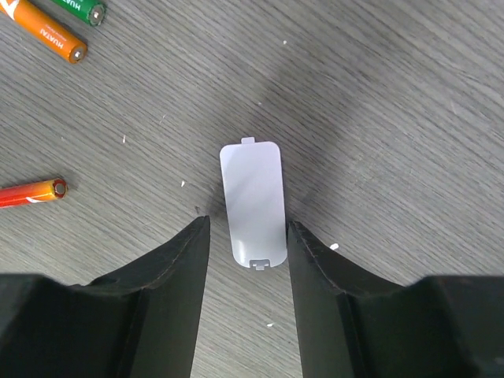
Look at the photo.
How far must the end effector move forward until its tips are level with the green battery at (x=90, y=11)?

4.6 centimeters.

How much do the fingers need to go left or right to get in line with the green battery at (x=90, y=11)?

Left by 6.1 centimeters.

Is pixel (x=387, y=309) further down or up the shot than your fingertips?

Down.

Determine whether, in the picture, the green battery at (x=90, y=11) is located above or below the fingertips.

Above.

